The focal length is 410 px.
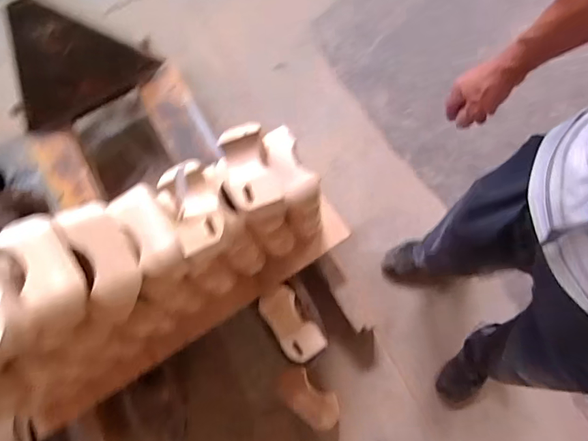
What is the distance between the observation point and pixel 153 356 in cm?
106.2

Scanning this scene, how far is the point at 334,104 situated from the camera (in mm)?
1398

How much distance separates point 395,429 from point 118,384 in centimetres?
73.4

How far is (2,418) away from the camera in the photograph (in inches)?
39.05

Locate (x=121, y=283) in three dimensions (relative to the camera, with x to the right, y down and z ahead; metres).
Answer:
(-0.321, 0.117, 0.767)

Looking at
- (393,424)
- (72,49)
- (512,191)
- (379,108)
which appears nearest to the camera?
(512,191)

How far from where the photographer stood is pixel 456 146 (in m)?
1.297

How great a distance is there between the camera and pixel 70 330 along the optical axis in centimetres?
76.7

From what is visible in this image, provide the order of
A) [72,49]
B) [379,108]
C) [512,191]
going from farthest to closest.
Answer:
[379,108]
[72,49]
[512,191]

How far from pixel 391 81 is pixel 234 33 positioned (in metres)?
0.594

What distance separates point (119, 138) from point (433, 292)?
44.32 inches

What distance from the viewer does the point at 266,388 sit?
1111mm

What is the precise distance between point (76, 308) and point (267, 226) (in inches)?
15.00

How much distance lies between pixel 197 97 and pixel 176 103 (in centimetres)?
7.1

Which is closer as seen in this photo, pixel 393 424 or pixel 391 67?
pixel 393 424

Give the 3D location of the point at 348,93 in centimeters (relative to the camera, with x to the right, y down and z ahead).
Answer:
(18.9, -43.5, 140.5)

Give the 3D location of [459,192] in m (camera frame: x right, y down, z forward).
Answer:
(0.508, -0.086, 1.254)

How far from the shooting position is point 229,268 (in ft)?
3.252

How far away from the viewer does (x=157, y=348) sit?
105.3 centimetres

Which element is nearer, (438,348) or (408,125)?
(438,348)

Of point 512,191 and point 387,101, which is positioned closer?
point 512,191

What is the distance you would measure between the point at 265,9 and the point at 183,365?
4.342 feet

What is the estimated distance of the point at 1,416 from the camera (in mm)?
987
